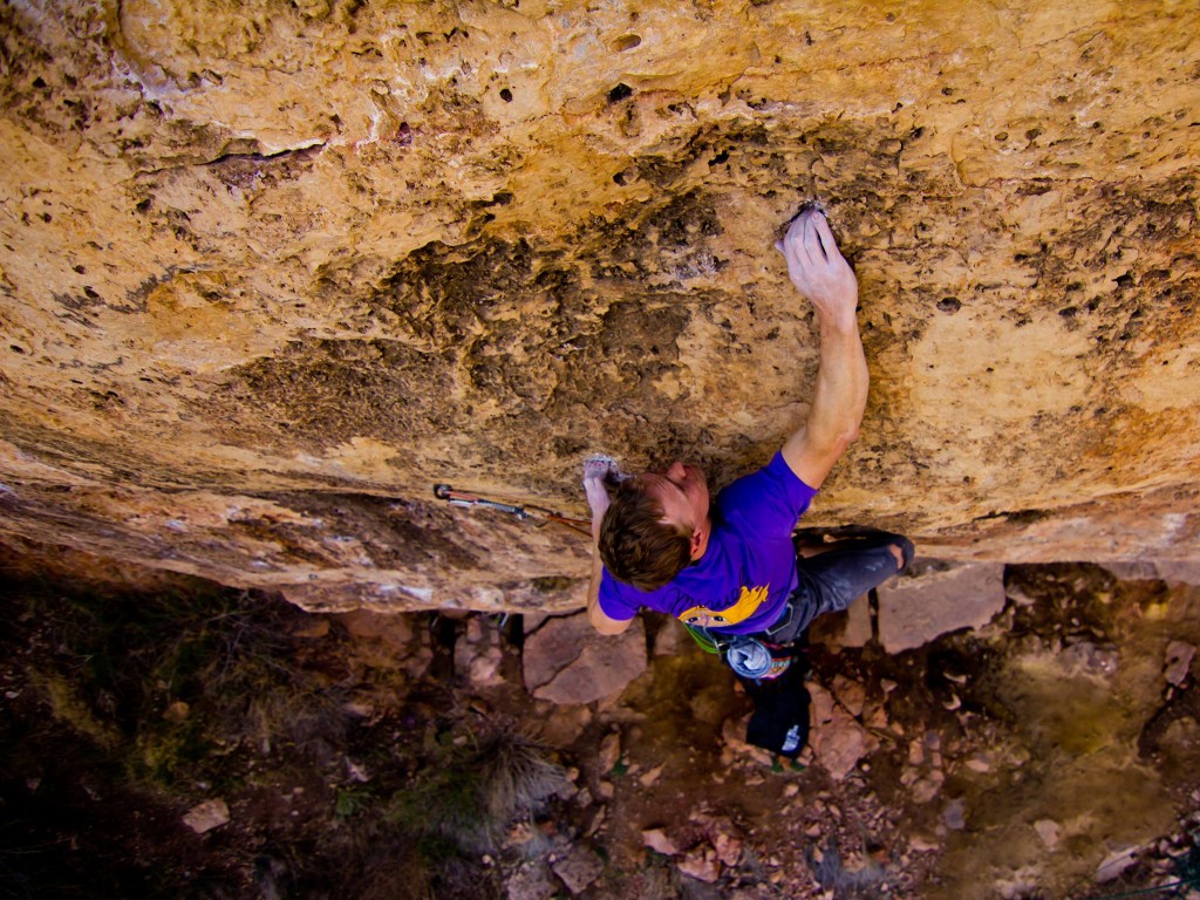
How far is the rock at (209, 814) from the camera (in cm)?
400.4
